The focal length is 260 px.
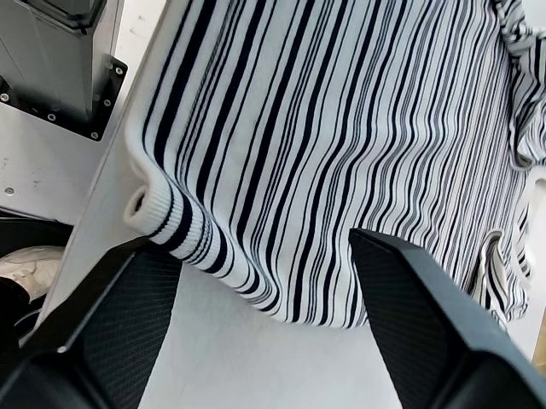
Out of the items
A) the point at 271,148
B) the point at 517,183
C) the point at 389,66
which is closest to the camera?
the point at 271,148

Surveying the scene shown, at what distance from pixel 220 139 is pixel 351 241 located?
6.1 cm

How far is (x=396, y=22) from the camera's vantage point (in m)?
0.144

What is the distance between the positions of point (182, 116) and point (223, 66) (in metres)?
0.025

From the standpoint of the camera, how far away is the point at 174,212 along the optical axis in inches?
2.68

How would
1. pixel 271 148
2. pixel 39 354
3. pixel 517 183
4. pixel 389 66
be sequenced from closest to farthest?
pixel 39 354
pixel 271 148
pixel 389 66
pixel 517 183

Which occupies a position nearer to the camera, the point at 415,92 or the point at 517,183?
the point at 415,92

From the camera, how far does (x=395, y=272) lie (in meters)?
0.068

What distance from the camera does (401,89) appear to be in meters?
0.156

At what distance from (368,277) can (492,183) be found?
25.6cm

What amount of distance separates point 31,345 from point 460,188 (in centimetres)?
27.3

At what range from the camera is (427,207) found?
0.619 feet

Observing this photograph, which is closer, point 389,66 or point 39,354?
point 39,354

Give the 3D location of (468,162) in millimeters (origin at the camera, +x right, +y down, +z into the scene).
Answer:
(169, -50, 222)

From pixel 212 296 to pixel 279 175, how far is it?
0.216 ft

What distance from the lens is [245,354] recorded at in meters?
0.143

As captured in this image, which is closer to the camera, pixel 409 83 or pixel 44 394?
pixel 44 394

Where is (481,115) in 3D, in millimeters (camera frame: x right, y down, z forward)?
(182, -91, 222)

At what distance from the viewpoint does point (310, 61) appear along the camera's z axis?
11.6 centimetres

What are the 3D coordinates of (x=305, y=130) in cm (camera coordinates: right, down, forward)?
(1.6, -4.2, 12.0)

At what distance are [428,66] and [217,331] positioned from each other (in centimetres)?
20.8

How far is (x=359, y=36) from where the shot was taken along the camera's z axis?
0.129m

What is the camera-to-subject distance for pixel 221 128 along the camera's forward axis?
0.097 m
